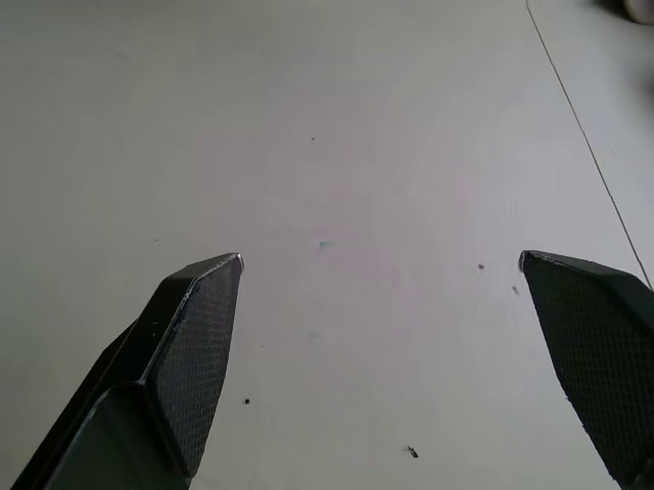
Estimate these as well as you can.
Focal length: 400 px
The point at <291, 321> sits 162 mm from the camera.
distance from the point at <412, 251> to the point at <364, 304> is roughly 40 mm
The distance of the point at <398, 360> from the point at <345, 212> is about 73 mm.
